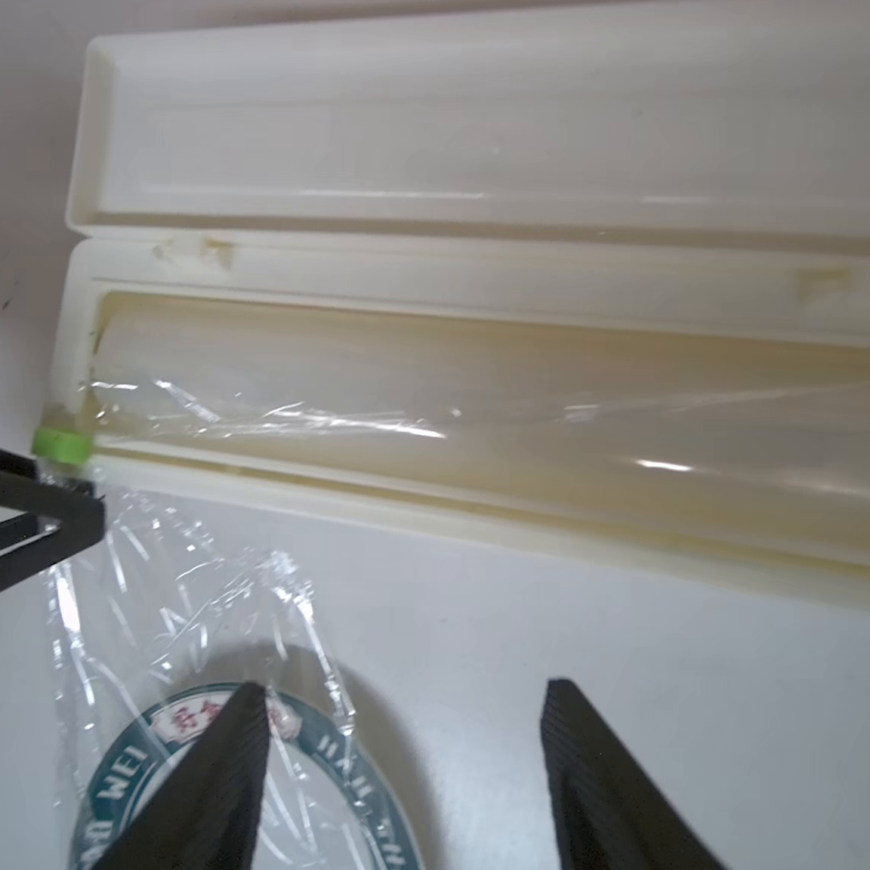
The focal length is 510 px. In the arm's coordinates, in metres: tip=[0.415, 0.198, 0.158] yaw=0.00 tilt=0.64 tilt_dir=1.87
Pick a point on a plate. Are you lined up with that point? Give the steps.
Plate: pixel (135, 763)
Where the gripper would land if it went straight down: (463, 589)
Error right in the picture: about -0.167 m
Error up in the picture: about -0.087 m
Picture right, in the arm's axes = (cos(yaw), sin(yaw)) = (cos(0.00), sin(0.00)) = (1.000, 0.000)
Picture up, in the arm's axes = (-sin(yaw), cos(yaw)) = (0.000, 1.000)
Move = error right * picture right + error up * picture up = -0.167 * (1.000, 0.000) + (-0.087) * (0.000, 1.000) = (-0.167, -0.087) m
New position = tip + move = (0.415, 0.198) + (-0.167, -0.087) = (0.248, 0.111) m
Distance to move = sqrt((-0.167)^2 + (-0.087)^2) = 0.188 m
Lined up (within 0.02 m)? 0.188 >= 0.02, so no
